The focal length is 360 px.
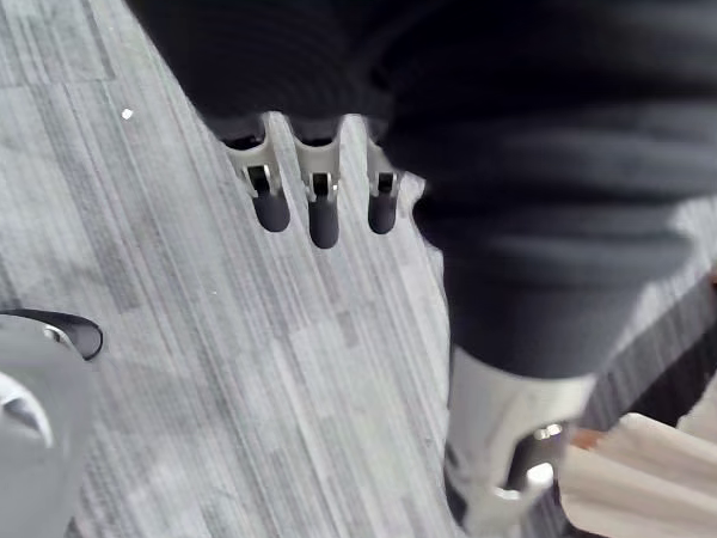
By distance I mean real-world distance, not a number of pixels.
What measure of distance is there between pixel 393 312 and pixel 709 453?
57.3 centimetres

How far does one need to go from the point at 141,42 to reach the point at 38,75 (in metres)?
0.142

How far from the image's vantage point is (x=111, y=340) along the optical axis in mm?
501

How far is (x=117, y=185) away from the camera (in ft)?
1.702

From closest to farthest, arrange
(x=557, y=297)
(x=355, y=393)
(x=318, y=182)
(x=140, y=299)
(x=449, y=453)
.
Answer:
(x=557, y=297) → (x=449, y=453) → (x=318, y=182) → (x=140, y=299) → (x=355, y=393)

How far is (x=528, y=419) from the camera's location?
60 millimetres

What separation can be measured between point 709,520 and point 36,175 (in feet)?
3.523

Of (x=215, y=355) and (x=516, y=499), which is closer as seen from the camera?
(x=516, y=499)

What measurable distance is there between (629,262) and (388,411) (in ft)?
2.434

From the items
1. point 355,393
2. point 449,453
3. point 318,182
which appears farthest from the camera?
point 355,393

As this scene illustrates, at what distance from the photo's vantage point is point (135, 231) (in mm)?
526

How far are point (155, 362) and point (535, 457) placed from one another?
1.887 feet

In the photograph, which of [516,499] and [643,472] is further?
[643,472]

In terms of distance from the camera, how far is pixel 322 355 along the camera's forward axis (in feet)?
2.161

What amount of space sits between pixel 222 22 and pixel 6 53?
633 mm

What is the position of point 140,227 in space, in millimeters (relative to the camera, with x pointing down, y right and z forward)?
(-58, -314, 529)

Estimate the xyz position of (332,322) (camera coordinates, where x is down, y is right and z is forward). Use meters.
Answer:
(0.101, -0.048, 0.676)

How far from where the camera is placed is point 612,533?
2.130 ft

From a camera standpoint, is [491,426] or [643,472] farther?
[643,472]

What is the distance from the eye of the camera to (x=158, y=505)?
0.511 meters

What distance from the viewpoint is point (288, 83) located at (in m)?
0.069

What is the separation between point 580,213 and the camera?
1.88 inches

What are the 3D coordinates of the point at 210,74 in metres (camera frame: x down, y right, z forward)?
(-0.037, -0.028, 0.071)
